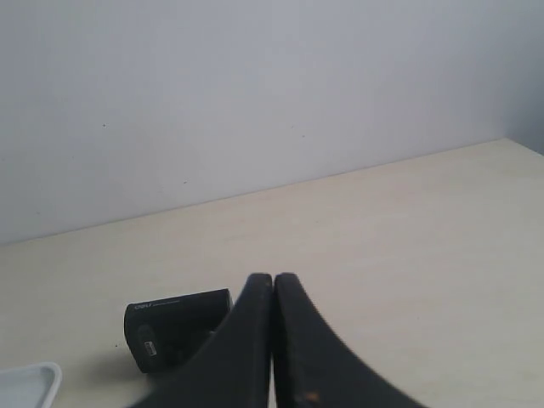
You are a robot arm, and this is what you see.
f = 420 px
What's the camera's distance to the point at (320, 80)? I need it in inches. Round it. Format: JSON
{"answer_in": 25}

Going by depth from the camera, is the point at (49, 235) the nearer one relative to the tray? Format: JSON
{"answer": false}

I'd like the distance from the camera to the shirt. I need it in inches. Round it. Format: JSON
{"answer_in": null}

